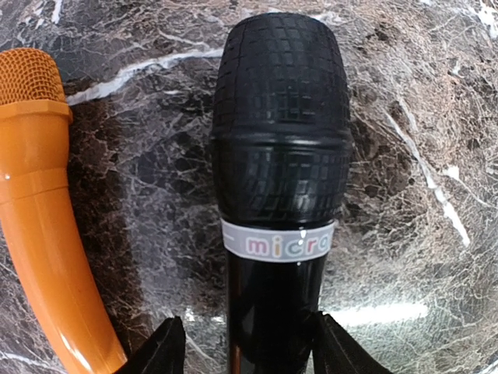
> Measuring each object's horizontal distance from the right edge of the image, which is farther, the orange microphone @ column 36, row 218 or the black microphone @ column 282, row 142?
the orange microphone
> Numbering the items starting from the image's right edge, which gets number 1, the orange microphone @ column 36, row 218 or the black microphone @ column 282, row 142?
the black microphone
